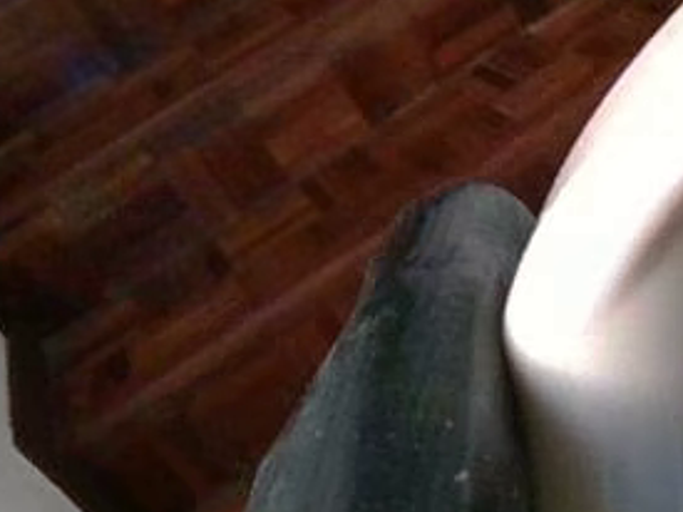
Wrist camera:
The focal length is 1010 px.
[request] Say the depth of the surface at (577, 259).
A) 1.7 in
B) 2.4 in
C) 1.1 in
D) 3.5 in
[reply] B
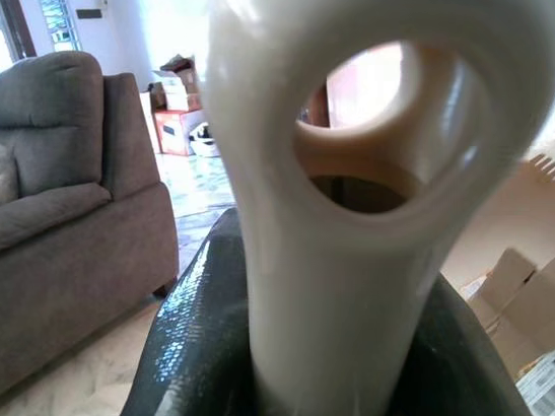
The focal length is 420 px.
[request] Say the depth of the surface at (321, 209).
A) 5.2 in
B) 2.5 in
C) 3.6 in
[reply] B
